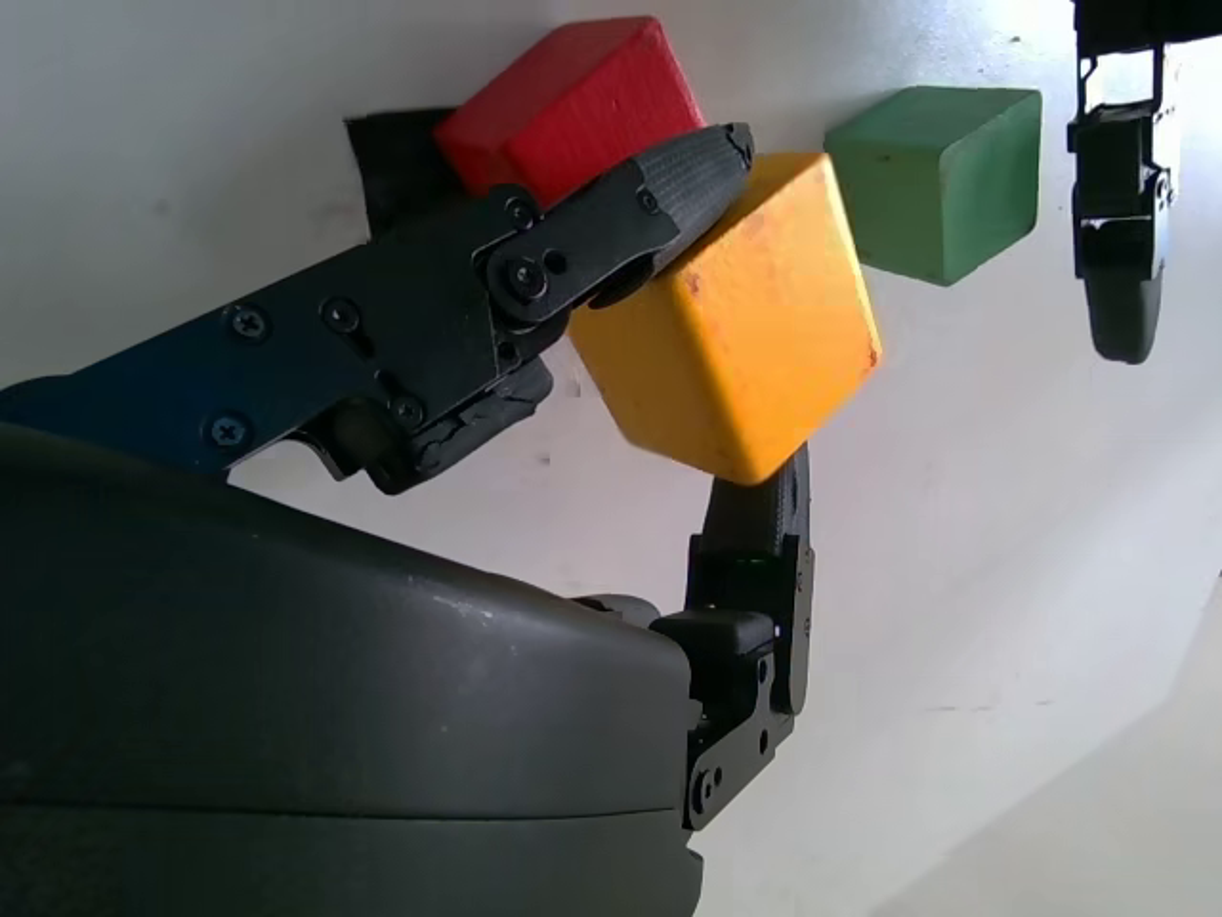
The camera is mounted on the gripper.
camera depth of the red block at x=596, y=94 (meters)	0.149
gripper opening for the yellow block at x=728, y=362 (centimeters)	5.8
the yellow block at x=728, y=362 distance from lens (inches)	5.0
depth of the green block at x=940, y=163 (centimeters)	21.5
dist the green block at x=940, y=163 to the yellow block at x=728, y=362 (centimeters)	13.5
